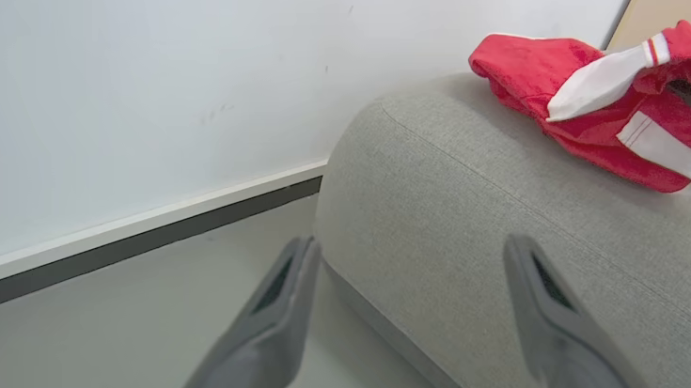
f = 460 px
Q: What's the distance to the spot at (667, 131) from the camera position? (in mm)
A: 382 millimetres.
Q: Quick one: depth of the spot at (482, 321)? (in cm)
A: 44.0 centimetres.
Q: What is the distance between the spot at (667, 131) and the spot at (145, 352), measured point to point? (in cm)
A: 62.4 centimetres.
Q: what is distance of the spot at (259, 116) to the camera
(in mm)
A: 725 millimetres.
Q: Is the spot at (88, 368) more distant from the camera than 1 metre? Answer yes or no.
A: No.
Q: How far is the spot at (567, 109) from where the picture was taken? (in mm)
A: 417 millimetres.
